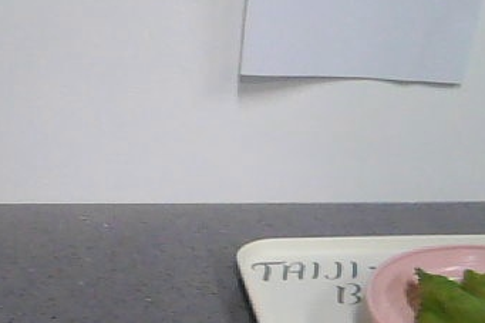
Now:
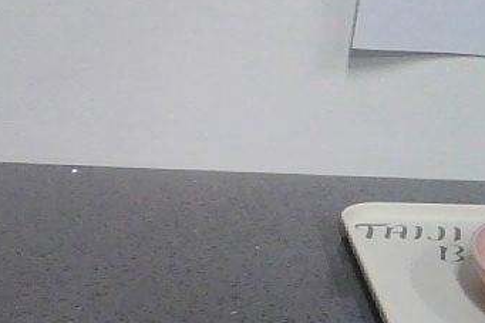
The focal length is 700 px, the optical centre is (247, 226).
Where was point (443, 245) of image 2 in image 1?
[340, 285]
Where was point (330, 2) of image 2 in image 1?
[219, 26]
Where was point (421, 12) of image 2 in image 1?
[312, 36]
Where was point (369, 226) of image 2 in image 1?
[265, 266]
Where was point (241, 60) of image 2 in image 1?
[127, 87]
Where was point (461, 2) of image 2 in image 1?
[351, 26]
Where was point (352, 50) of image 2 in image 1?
[241, 76]
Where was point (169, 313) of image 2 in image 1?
out of view
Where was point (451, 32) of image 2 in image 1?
[342, 56]
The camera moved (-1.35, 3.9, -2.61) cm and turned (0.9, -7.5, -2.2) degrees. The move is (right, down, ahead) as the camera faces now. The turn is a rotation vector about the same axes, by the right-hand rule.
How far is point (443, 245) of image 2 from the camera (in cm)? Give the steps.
Same point in image 1: (340, 285)
Lens distortion: small
Without the rotation = (340, 285) rotated by (-0.9, 7.5, 2.2) degrees = (433, 303)
Parallax in y = 303 - 245 = 58 px
Pixels from centre = 303 - 226 = 77 px
Depth = (focal length * move down - pixels from centre * move ahead) / parallax = (700 * 3.9 - 77 * (-2.61)) / 58 = (2730 - (-200.97)) / 58 = 2930.97 / 58 = 50.5 cm
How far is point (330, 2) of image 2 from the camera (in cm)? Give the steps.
Same point in image 1: (219, 26)
Lens distortion: small
Without the rotation = (219, 26) rotated by (-0.9, 7.5, 2.2) degrees = (318, 38)
Parallax in y = 38 - 2 = 36 px
Pixels from centre = 38 - 226 = -188 px
Depth = (focal length * move down - pixels from centre * move ahead) / parallax = (700 * 3.9 - (-188) * (-2.61)) / 36 = (2730 - 490.68) / 36 = 2239.32 / 36 = 62.2 cm
